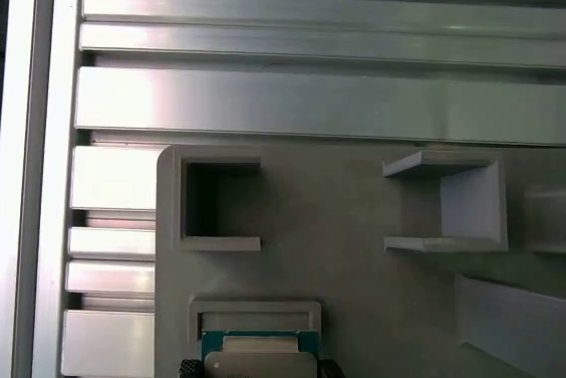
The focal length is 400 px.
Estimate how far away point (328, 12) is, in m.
0.198
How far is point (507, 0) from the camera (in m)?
0.200
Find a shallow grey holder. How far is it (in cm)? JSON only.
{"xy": [469, 176], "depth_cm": 16.3}
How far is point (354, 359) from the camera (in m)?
0.182
